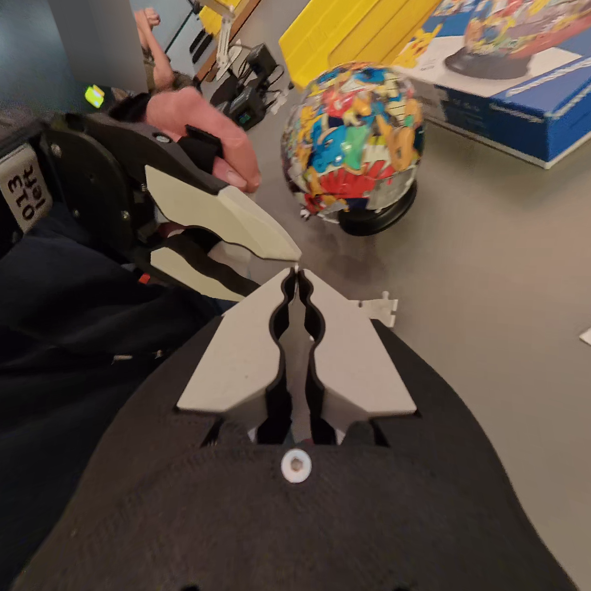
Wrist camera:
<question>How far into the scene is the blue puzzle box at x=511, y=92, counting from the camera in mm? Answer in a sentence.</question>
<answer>From where the picture was taken, the blue puzzle box at x=511, y=92 is about 175 mm away.</answer>
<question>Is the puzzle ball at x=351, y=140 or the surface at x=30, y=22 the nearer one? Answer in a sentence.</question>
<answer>Between the puzzle ball at x=351, y=140 and the surface at x=30, y=22, the lens is nearest to the puzzle ball at x=351, y=140.</answer>
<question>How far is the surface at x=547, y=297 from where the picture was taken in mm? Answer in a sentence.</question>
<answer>Seen from the camera, the surface at x=547, y=297 lies at a depth of 166 mm.</answer>
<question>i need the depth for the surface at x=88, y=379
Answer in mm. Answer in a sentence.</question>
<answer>In camera coordinates, the surface at x=88, y=379 has a depth of 228 mm.</answer>
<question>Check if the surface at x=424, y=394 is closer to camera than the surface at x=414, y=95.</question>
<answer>yep</answer>
